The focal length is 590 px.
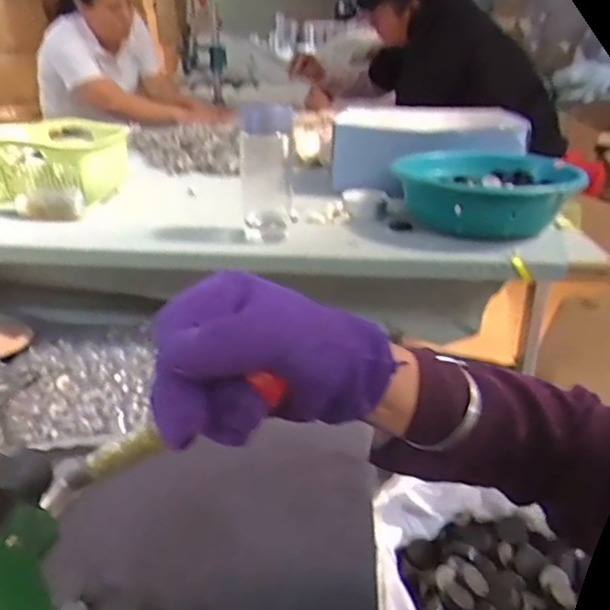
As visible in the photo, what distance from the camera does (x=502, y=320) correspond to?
1.036m

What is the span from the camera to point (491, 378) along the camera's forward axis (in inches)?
14.81

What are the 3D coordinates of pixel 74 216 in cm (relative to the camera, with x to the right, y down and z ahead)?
(-34.0, -13.1, 87.1)

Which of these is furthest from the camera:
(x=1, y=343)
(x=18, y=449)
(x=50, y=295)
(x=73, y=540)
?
(x=50, y=295)

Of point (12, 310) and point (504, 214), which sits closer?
point (504, 214)

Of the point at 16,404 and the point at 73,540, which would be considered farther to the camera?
the point at 16,404

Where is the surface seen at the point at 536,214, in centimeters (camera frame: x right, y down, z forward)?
(30.1, -11.8, 76.8)

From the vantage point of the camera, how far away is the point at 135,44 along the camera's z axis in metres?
1.950

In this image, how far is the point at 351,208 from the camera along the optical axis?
2.881ft

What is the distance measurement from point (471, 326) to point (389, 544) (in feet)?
1.222

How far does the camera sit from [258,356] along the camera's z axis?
27.0 centimetres

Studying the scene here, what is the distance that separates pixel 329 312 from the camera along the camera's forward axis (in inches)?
12.13

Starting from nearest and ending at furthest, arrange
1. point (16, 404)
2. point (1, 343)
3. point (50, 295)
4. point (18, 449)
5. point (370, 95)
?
1. point (18, 449)
2. point (16, 404)
3. point (1, 343)
4. point (50, 295)
5. point (370, 95)

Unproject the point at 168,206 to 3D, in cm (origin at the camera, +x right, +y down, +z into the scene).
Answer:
(-23.6, -17.1, 102.3)

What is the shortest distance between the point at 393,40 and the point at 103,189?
111.0 centimetres

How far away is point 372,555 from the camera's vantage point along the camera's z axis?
0.580 metres

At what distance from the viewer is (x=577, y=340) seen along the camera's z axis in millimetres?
1003

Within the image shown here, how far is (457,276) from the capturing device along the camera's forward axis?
74.3cm

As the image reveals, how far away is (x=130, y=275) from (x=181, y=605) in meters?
0.440

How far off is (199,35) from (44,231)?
5.404ft

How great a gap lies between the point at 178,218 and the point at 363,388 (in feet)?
2.552

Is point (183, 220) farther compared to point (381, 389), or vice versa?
point (183, 220)

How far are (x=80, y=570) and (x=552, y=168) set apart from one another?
0.803 meters
